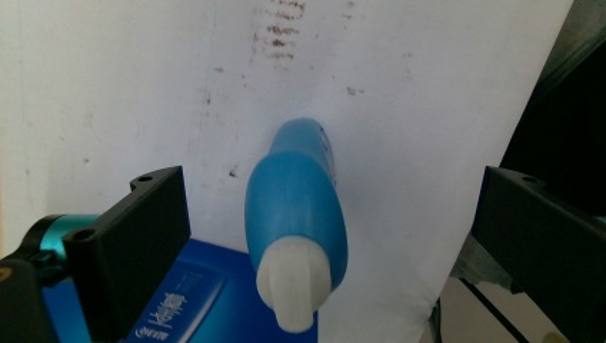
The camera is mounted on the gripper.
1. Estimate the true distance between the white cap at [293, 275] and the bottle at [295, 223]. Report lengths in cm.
2.5cm
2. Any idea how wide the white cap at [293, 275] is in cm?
3.3cm
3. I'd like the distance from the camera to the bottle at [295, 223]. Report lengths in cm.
14.6cm
